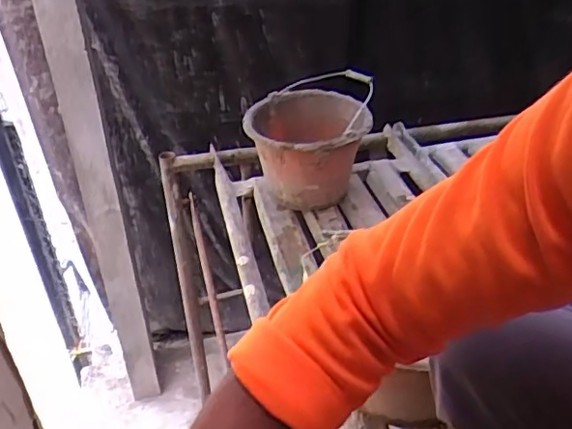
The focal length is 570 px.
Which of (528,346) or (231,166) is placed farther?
(231,166)

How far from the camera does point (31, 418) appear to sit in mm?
557

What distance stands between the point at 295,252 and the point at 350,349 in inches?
31.29

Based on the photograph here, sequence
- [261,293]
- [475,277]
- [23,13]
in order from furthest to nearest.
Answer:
1. [23,13]
2. [261,293]
3. [475,277]

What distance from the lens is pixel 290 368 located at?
38.8 centimetres

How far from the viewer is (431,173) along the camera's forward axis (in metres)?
1.470

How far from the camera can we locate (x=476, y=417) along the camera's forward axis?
1.662 feet

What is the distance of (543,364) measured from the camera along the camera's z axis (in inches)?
19.40

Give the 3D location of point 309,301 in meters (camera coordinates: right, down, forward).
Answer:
(0.017, 0.062, 0.405)

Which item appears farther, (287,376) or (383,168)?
(383,168)

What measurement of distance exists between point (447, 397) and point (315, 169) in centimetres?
74.0

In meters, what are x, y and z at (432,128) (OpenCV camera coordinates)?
(0.418, -0.244, 1.621)

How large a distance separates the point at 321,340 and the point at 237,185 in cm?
103.0

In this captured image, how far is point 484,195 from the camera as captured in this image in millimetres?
338

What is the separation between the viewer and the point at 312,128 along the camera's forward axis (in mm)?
1380

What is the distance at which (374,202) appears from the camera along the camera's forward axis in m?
1.293

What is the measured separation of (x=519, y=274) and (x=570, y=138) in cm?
8.5

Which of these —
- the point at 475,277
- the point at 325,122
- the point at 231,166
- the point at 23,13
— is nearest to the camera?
the point at 475,277

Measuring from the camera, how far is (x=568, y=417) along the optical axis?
1.585ft

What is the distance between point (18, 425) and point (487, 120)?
1489mm

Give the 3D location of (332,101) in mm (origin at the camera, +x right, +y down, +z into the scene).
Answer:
(112, -270, 1359)

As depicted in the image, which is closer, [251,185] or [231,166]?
[251,185]

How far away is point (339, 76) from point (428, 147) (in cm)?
35.5
